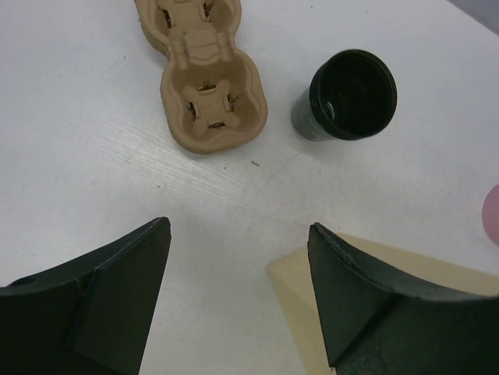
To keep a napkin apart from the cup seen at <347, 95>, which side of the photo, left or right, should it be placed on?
left

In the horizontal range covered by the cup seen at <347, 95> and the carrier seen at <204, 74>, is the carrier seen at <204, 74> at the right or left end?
left

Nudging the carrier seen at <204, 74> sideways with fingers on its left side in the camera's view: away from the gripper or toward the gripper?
toward the gripper

